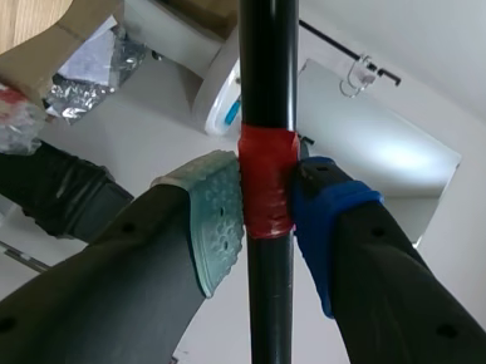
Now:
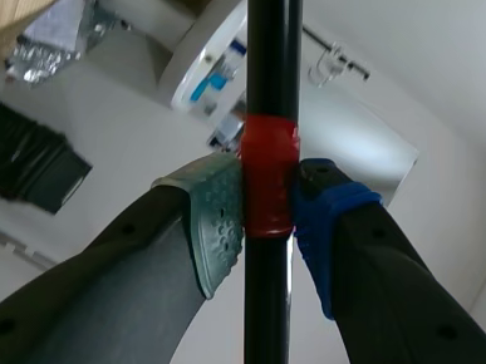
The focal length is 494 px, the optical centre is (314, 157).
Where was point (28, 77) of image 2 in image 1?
[66, 114]
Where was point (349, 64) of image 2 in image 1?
[379, 71]
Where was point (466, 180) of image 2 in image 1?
out of view
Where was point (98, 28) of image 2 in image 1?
[130, 60]
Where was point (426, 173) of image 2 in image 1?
[470, 177]
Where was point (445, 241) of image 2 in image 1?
out of view
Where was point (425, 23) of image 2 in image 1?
[453, 22]
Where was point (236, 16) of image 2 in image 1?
hidden
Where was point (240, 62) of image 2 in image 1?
hidden
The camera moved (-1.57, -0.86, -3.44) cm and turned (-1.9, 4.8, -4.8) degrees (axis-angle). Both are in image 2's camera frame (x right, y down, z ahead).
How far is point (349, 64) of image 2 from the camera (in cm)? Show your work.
Match in image 1: (379, 71)
Lens distortion: small
With the camera's turn undone = (379, 71) rotated by (1.9, -4.8, 4.8) degrees = (345, 59)
Disparity in y = 59 - 64 = -5 px, too small to triangulate
Estimated depth ≈ 173.1 cm
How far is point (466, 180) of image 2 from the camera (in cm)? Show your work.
Match in image 1: out of view, so can't triangulate
Estimated depth ≈ 272.1 cm
